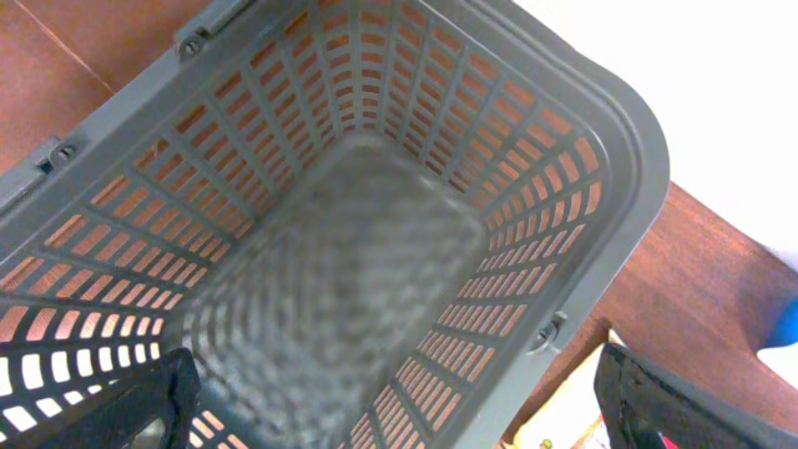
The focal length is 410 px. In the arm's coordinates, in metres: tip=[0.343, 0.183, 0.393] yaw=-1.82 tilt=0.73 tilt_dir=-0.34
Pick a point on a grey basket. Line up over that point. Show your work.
Grey basket: pixel (347, 206)
Spot straight below the gripper: (373, 344)
Gap right in the image ≈ -0.036 m
Gap up in the image ≈ 0.160 m
Image right, in the arm's axes = (cos(yaw), sin(yaw)) = (cos(-1.82), sin(-1.82)) = (-0.247, -0.969)
Image up, in the arm's axes = (-sin(yaw), cos(yaw)) = (0.969, -0.247)
Move = gap right * image right + gap up * image up = -0.036 * (-0.247, -0.969) + 0.160 * (0.969, -0.247) = (0.164, -0.005) m
Target = tip + move = (0.343, 0.183) + (0.164, -0.005) = (0.507, 0.178) m
Length of the move = sqrt(0.164^2 + (-0.005)^2) = 0.164 m
Already lined up (within 0.02 m)? 0.164 >= 0.02, so no
